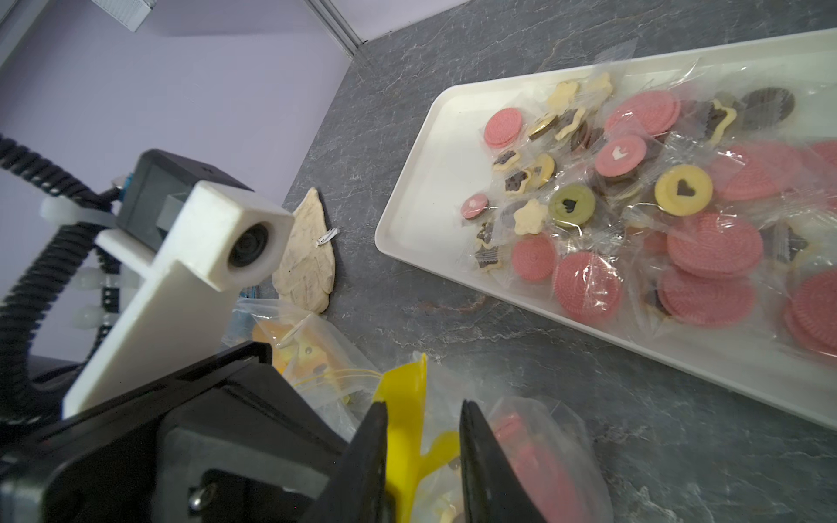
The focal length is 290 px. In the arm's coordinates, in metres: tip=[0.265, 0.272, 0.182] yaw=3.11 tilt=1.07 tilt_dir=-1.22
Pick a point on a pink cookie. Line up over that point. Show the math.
Pink cookie: pixel (620, 155)
Where the gripper would land: (422, 421)
Error right in the picture: about 0.090 m
Error up in the picture: about 0.154 m
Picture right, in the arm's axes = (cos(yaw), sin(yaw)) = (cos(3.11), sin(3.11)) = (-1.000, 0.032)
Picture up, in the arm's axes = (-sin(yaw), cos(yaw)) = (-0.032, -1.000)
Move = error right * picture right + error up * picture up = 0.090 * (-1.000, 0.032) + 0.154 * (-0.032, -1.000) = (-0.095, -0.151) m
Goal = tip + move = (0.265, 0.272) + (-0.095, -0.151) = (0.170, 0.121) m
Distance to move = sqrt((-0.095)^2 + (-0.151)^2) = 0.178 m
Lined up to begin with (within 0.02 m)? 0.178 >= 0.02, so no
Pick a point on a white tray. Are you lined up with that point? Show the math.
White tray: pixel (751, 365)
Where the gripper would land: (422, 421)
Error right in the picture: about 0.117 m
Error up in the picture: about 0.027 m
Picture right, in the arm's axes = (cos(yaw), sin(yaw)) = (cos(3.11), sin(3.11)) = (-1.000, 0.032)
Picture up, in the arm's axes = (-sin(yaw), cos(yaw)) = (-0.032, -1.000)
Move = error right * picture right + error up * picture up = 0.117 * (-1.000, 0.032) + 0.027 * (-0.032, -1.000) = (-0.118, -0.023) m
Goal = tip + move = (0.265, 0.272) + (-0.118, -0.023) = (0.147, 0.249) m
Distance to move = sqrt((-0.118)^2 + (-0.023)^2) = 0.120 m
Lined up (within 0.02 m)? 0.120 >= 0.02, so no
